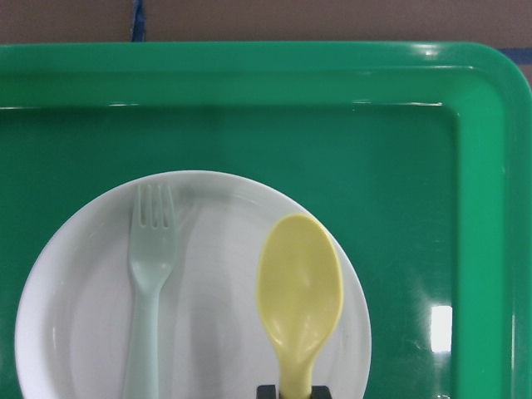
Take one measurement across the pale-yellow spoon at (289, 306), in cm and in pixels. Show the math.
True size ≈ 3.4 cm
Opposite edges: (258, 306), (342, 306)
Size in the image = 342 - 258 = 84 px
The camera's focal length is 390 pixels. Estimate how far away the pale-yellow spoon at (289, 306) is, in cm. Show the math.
Depth = focal length * true size / size in the image = 390 * 3.4 / 84 = 15.8 cm
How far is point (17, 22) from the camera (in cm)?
21.5
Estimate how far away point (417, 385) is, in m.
0.227
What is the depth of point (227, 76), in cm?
19.3
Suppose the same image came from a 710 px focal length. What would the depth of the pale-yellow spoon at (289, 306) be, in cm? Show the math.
Depth = focal length * true size / size in the image = 710 * 3.4 / 84 = 28.7 cm
